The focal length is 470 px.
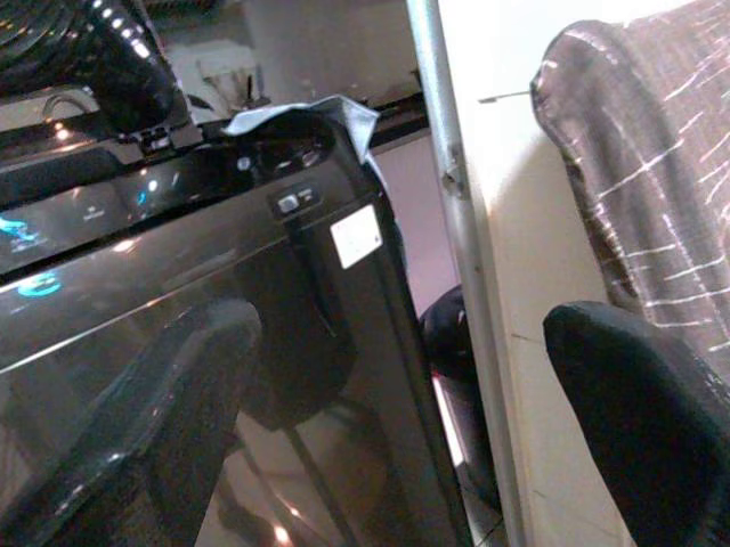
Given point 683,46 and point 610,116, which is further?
point 683,46

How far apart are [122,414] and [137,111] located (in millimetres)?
657

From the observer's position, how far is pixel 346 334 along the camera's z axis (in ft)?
1.484

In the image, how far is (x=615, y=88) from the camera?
0.226 m

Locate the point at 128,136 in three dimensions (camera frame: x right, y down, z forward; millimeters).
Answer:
(-323, -186, 620)

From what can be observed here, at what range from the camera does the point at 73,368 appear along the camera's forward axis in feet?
0.973

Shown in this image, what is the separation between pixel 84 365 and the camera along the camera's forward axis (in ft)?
0.985

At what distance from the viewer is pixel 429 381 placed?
54.2 cm

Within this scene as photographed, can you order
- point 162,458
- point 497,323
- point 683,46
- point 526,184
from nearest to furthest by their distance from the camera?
point 162,458 → point 683,46 → point 526,184 → point 497,323

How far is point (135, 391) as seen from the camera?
0.210ft

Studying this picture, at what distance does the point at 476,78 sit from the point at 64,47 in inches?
18.47

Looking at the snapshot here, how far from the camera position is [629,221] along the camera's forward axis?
0.237 m

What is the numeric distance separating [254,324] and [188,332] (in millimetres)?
22

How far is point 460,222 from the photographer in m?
0.502

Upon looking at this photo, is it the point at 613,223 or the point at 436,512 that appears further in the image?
the point at 436,512

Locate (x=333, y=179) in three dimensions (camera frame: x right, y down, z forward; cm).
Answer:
(-3.2, -8.9, 43.7)

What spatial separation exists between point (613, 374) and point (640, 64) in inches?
8.48

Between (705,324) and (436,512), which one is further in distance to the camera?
(436,512)

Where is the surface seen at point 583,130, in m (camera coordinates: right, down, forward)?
(0.111, -0.074, 0.237)

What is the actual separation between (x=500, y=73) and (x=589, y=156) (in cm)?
19.4

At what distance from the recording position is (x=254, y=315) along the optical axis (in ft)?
0.328

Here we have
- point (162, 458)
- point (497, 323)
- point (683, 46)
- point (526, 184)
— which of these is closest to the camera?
point (162, 458)

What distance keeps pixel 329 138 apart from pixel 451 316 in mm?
491
